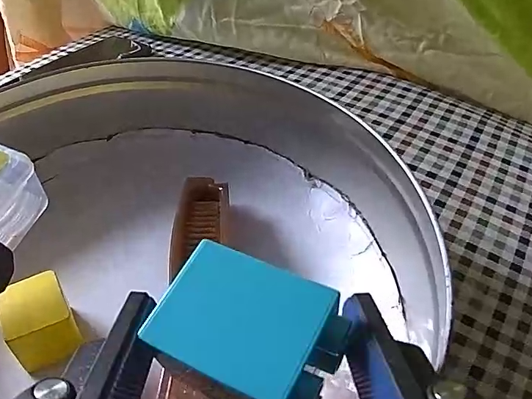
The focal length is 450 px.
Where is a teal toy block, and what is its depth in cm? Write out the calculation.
Position in the image: (235, 318)
Opposite edges: (167, 291), (332, 372)
Size in the image = √((332 − 167)² + (372 − 291)²) = 184 px
Actual size ≈ 4.3 cm
Distance = focal length × actual size ÷ size in the image = 450 × 4.3 ÷ 184 = 10.5 cm
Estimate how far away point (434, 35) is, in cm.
31.9
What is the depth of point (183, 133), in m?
0.266
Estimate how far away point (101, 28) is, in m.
0.506
